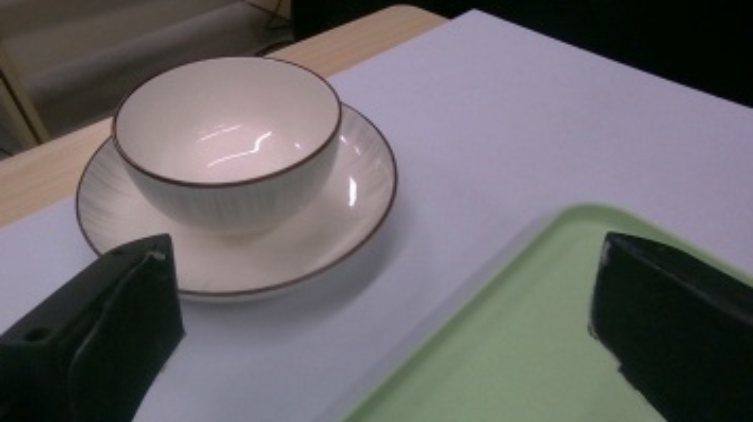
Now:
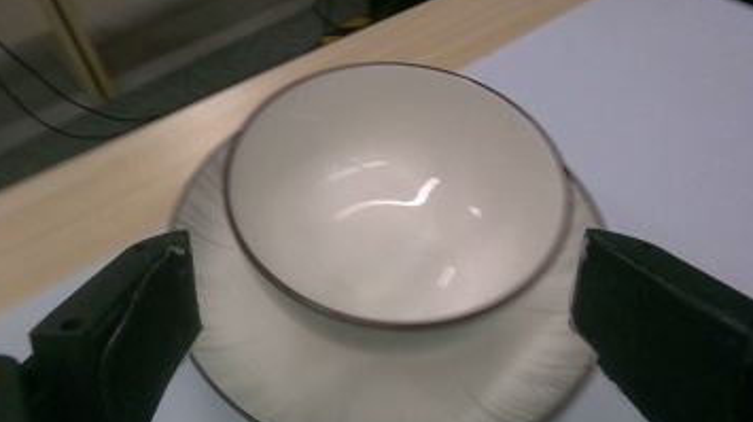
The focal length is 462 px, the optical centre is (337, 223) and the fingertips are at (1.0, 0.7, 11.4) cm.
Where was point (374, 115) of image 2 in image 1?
[228, 93]
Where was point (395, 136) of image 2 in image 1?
[245, 107]
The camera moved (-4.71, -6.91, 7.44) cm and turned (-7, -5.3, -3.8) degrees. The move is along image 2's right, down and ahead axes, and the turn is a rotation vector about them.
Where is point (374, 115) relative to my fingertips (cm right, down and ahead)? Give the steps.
In image 1: (228, 93)
Lens distortion: small
With the camera's turn undone = (228, 93) rotated by (7, 5.3, 3.8) degrees = (279, 27)
Parallax in x = 279 - 374 = -95 px
Pixels from centre = 279 - 337 = -58 px
Depth = (focal length * move right - pixels from centre * move ahead) / parallax = (462 * (-4.71) - (-58) * 7.44) / (-95) = (-2176.02 - (-431.52)) / (-95) = -1744.5 / (-95) = 18.4 cm
Right of the camera = (x - centre x) * depth / focal length = (374 - 337) * 18.4 / 462 = 1.5 cm
Down from the camera = (y - centre y) * depth / focal length = (115 - 223) * 18.4 / 462 = -4.3 cm
From the fingertips = (right, down, depth) - fingertips = (1.5, -4.3, 18.4) - (1.0, 0.7, 11.4) = (0.5, -5.0, 7.0) cm
Between the fingers? no
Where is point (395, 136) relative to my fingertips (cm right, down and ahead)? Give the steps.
In image 1: (245, 107)
Lens distortion: small
With the camera's turn undone = (245, 107) rotated by (7, 5.3, 3.8) degrees = (296, 42)
Parallax in x = 296 - 395 = -99 px
Pixels from centre = 296 - 337 = -41 px
Depth = (focal length * move right - pixels from centre * move ahead) / parallax = (462 * (-4.71) - (-41) * 7.44) / (-99) = (-2176.02 - (-305.04)) / (-99) = -1870.98 / (-99) = 18.9 cm
Right of the camera = (x - centre x) * depth / focal length = (395 - 337) * 18.9 / 462 = 2.4 cm
Down from the camera = (y - centre y) * depth / focal length = (136 - 223) * 18.9 / 462 = -3.6 cm
From the fingertips = (right, down, depth) - fingertips = (2.4, -3.6, 18.9) - (1.0, 0.7, 11.4) = (1.4, -4.3, 7.5) cm
Between the fingers? no
